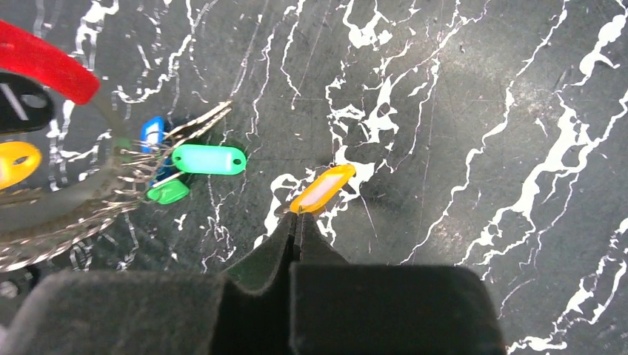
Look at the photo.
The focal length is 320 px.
Does the width of the green key at <199, 159> exceed 8 millimetres?

Yes.

Which is farther from the spot the photo was taken from, the green key at <199, 159> or the yellow key at <319, 192>?

green key

What is the longest measurement of the green key at <199, 159>? In millimeters, please.

51

How far is the green key at <199, 159> away from the yellow key at <319, 192>? In millimeters, please.

100

